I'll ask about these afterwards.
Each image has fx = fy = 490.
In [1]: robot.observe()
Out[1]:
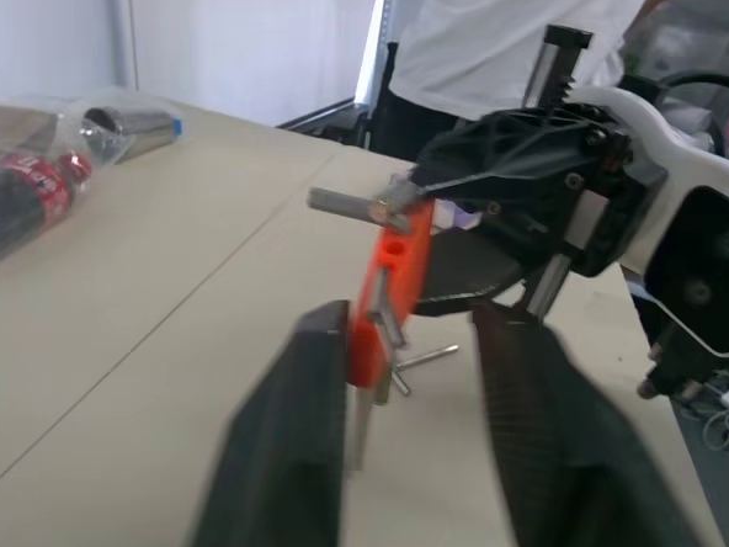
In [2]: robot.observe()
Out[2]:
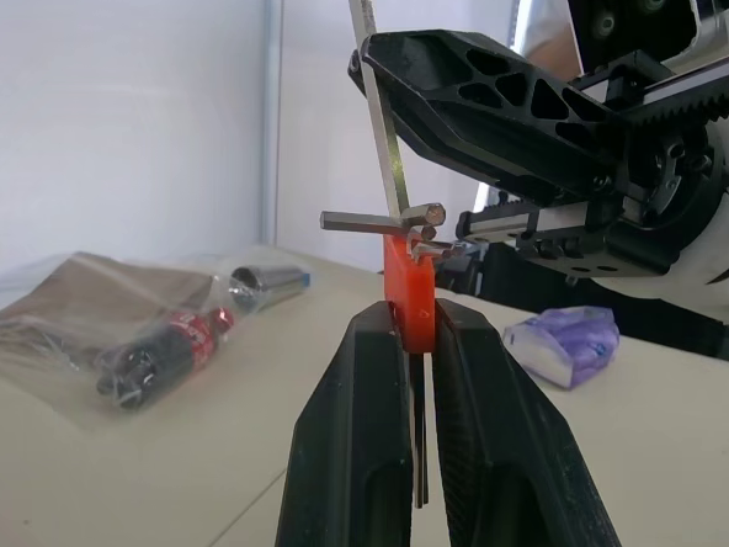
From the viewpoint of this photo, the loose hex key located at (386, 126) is 10.0 cm away.
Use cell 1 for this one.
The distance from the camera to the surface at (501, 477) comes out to 8.0 cm.
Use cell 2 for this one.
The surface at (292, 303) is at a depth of 68.5 cm.
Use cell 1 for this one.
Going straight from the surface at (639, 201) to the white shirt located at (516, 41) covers 81.4 cm.
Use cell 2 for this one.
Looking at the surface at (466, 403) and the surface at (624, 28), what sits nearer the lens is the surface at (466, 403).
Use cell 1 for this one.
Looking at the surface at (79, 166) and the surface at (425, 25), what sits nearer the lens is the surface at (79, 166).
